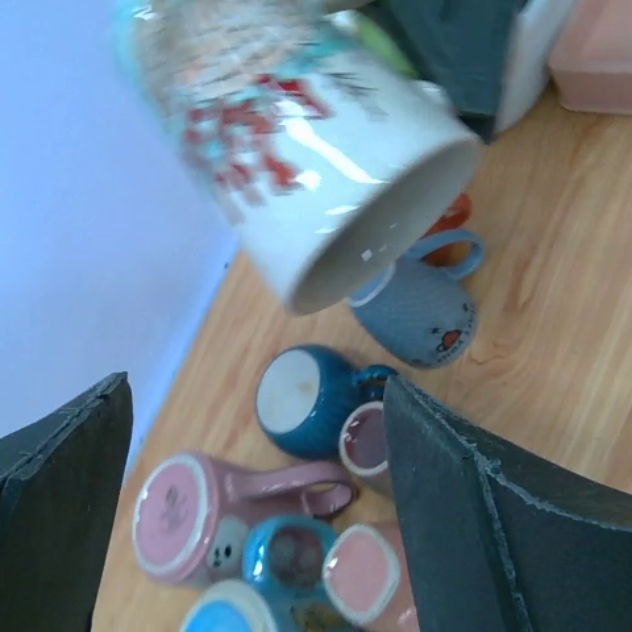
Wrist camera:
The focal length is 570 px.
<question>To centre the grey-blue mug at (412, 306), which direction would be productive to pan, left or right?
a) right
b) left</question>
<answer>a)</answer>
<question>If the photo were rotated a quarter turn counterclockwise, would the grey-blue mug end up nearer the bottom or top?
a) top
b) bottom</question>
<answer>a)</answer>
